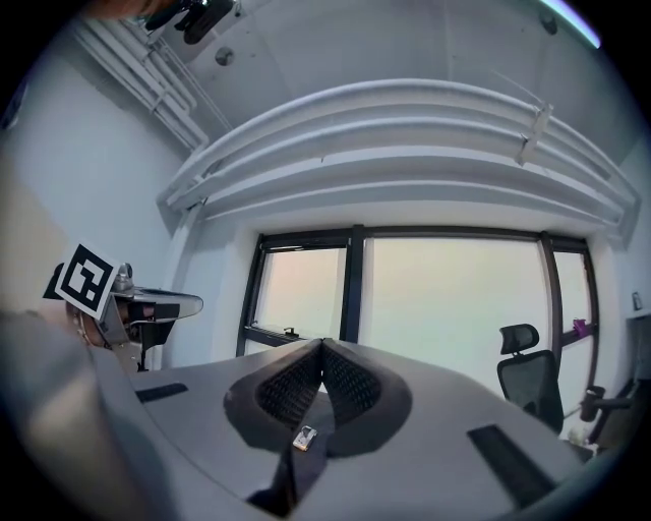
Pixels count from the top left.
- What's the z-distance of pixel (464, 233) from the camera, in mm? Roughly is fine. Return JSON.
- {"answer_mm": 847}
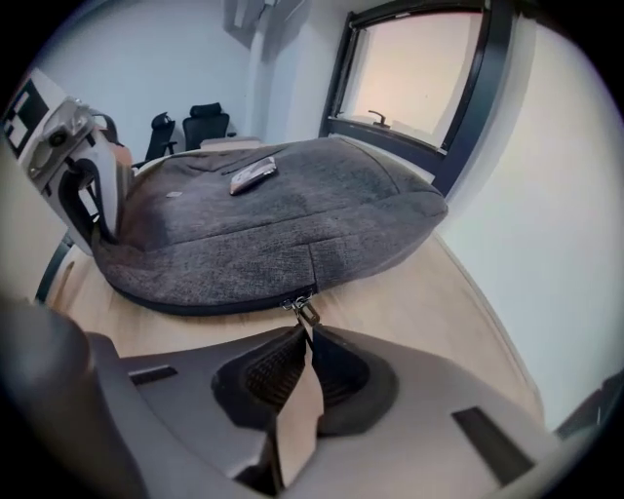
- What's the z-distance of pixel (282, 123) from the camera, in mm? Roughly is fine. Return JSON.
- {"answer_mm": 832}
